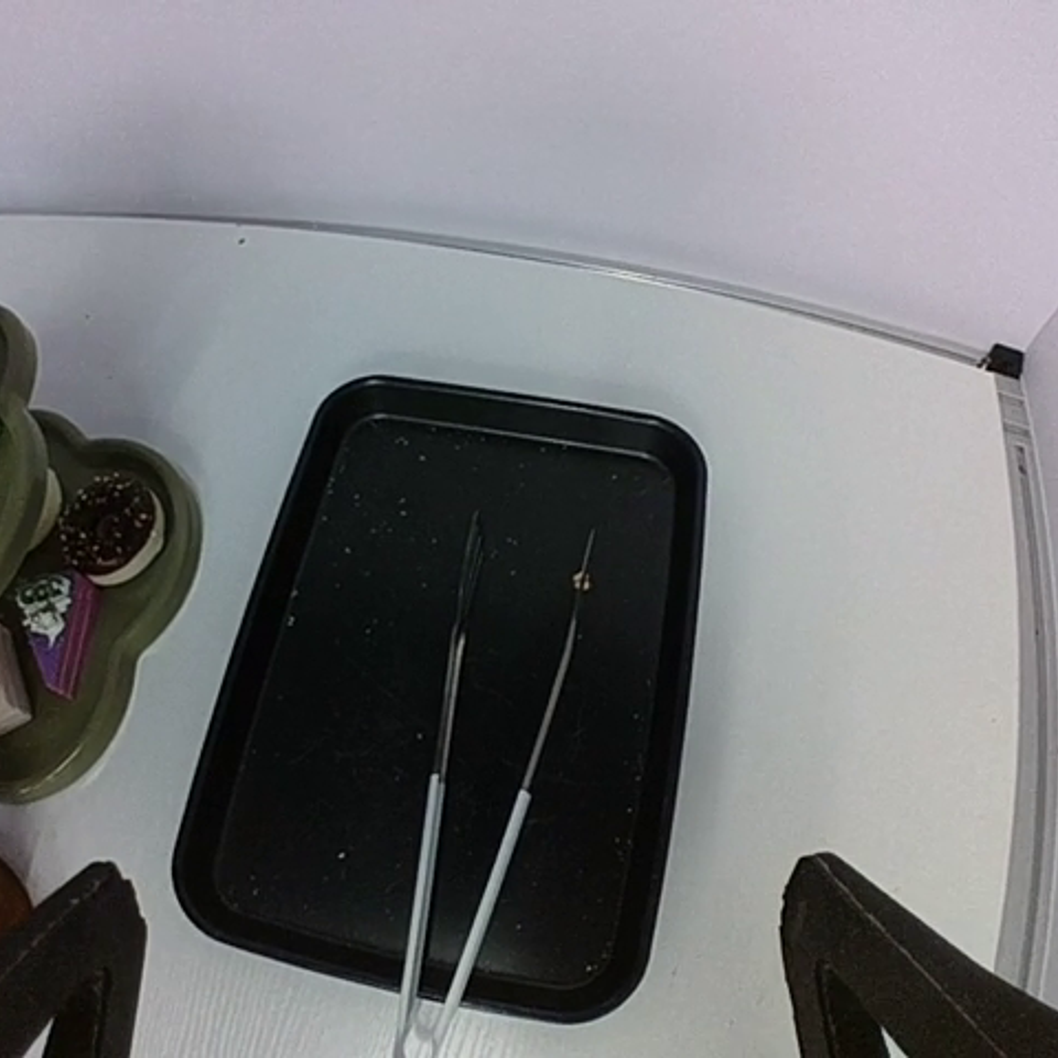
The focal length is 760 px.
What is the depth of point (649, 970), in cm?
32.8
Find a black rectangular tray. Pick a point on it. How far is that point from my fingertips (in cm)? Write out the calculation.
Where the fingertips would meet: pixel (462, 917), depth ~ 9.3 cm
Black rectangular tray: pixel (303, 816), depth ~ 37.3 cm
Forward = object depth - fingertip depth = 37.3 - 9.3 = 28.0 cm
Right of the fingertips ~ -8.6 cm
Down from the fingertips ~ 9.8 cm
Straight-line distance = sqrt(forward**2 + right**2 + down**2) = sqrt(28.0**2 + (-8.6)**2 + 9.8**2) = 30.9 cm
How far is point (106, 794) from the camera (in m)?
0.380
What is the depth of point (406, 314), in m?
0.527
